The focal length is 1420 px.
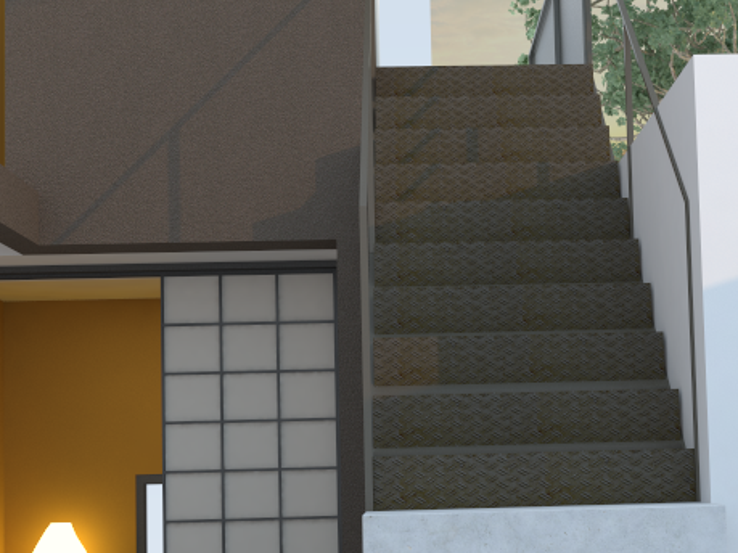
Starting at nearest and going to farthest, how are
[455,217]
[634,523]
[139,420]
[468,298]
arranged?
[634,523] → [468,298] → [455,217] → [139,420]

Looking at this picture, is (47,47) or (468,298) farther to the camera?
(47,47)

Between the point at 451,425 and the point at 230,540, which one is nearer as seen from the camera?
the point at 451,425

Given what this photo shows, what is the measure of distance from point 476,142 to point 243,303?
1699 mm

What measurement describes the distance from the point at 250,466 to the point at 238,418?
263mm

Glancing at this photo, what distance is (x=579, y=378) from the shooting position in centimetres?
534

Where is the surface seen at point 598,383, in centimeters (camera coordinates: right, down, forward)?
(87, 40, 532)

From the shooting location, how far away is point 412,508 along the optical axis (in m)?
4.79

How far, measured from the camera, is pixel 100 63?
7044 millimetres

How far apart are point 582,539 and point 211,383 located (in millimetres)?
3531

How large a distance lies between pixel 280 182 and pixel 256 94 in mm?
450

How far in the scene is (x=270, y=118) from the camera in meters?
6.99

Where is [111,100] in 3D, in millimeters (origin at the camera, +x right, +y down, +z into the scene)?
(-1232, -843, 7019)

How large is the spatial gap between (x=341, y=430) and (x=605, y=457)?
7.21 feet

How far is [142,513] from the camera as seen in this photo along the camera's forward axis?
1021 centimetres

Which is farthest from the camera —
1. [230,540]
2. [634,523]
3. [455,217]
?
[230,540]

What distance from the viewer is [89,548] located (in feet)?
33.4

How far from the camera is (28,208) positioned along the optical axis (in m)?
6.77

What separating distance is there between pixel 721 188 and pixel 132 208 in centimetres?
321

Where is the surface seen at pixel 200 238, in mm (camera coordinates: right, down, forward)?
(-805, -178, 6920)

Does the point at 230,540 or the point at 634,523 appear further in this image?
the point at 230,540

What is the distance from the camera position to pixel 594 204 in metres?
6.16

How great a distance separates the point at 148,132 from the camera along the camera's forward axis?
6.99 m
